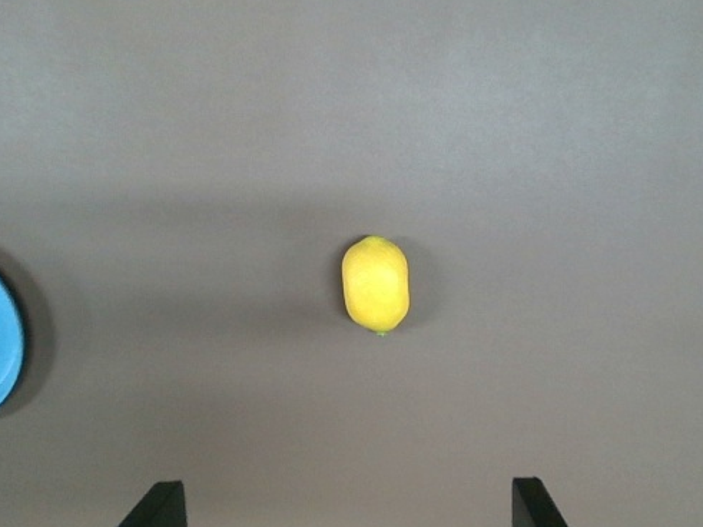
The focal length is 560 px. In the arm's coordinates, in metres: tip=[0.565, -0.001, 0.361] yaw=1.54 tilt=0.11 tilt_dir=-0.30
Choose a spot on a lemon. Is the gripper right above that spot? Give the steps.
Lemon: pixel (375, 268)
Going straight down, the gripper lands at: (380, 277)
Gap right in the image ≈ -0.003 m
Gap up in the image ≈ 0.007 m
Image right, in the arm's axes = (cos(yaw), sin(yaw)) = (cos(1.54), sin(1.54)) = (0.031, 1.000)
Image up, in the arm's axes = (-sin(yaw), cos(yaw)) = (-1.000, 0.031)
Move = gap right · image right + gap up · image up = -0.003 · (0.031, 1.000) + 0.007 · (-1.000, 0.031) = (-0.007, -0.003) m
Target = tip + move = (0.565, -0.001) + (-0.007, -0.003) = (0.558, -0.004) m
Length of the move = √((-0.007)² + (-0.003)²) = 0.008 m
Lined up (within 0.02 m)? 0.008 < 0.02, so yes
